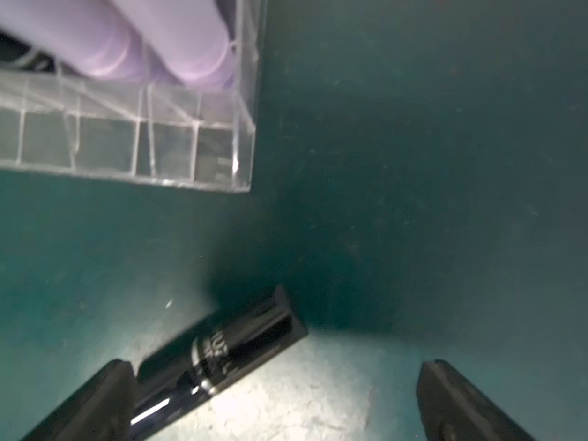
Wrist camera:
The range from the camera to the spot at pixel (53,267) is 13 centimetres.
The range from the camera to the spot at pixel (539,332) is 14 centimetres.
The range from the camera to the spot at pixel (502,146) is 13 centimetres.
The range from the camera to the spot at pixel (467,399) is 9 centimetres.
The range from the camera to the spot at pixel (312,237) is 13 centimetres.
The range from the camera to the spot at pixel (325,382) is 14 centimetres.
